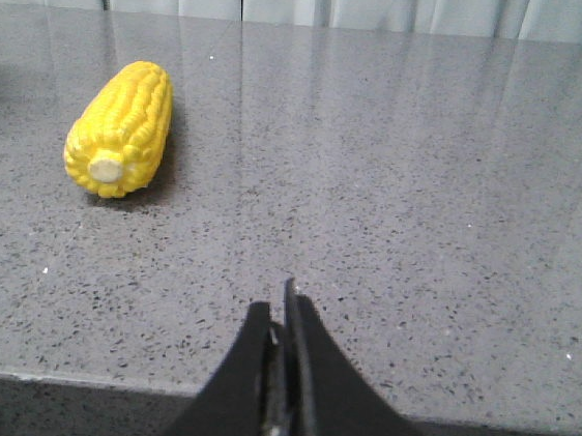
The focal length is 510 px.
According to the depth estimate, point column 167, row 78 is 37 centimeters from the camera.
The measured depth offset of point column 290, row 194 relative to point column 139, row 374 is 12 centimeters.
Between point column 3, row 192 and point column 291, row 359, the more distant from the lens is point column 3, row 192.
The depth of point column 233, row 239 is 26 centimeters.
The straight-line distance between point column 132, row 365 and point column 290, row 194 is 15 centimeters.
